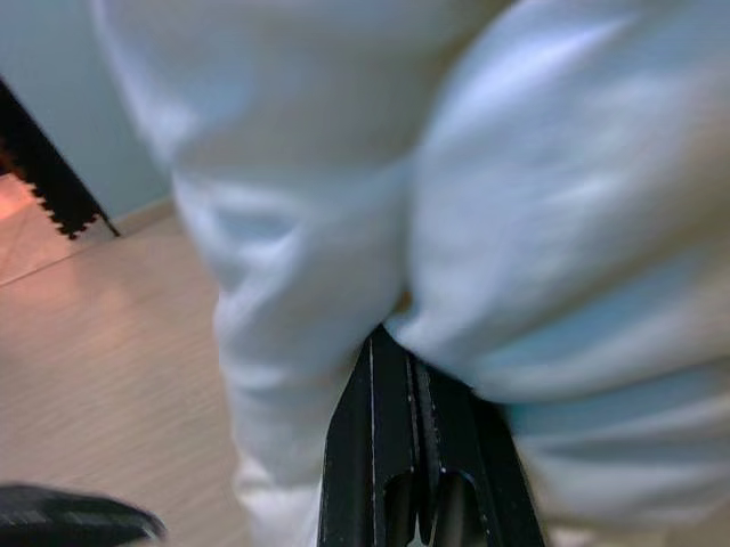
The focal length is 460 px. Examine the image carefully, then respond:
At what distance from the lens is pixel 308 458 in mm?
117

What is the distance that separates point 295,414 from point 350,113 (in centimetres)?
6.8

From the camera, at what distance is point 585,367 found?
6.5 cm

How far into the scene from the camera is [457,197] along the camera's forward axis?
0.062 metres

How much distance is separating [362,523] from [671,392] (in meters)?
0.047

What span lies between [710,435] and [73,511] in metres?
0.155

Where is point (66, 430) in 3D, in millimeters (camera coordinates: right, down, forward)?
(-526, 280, 827)

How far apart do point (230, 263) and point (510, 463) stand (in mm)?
56

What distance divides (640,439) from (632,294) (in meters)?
0.025

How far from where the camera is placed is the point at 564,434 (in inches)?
2.87

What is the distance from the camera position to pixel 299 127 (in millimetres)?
69

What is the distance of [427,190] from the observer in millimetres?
66

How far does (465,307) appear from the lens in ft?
0.225

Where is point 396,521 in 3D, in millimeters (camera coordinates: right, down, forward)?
(5, 35, 66)

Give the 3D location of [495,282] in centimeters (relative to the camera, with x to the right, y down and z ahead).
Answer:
(1.8, 0.1, 6.5)

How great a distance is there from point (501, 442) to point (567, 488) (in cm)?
1.9

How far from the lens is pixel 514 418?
0.243 ft

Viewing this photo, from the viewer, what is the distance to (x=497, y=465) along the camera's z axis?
0.066m
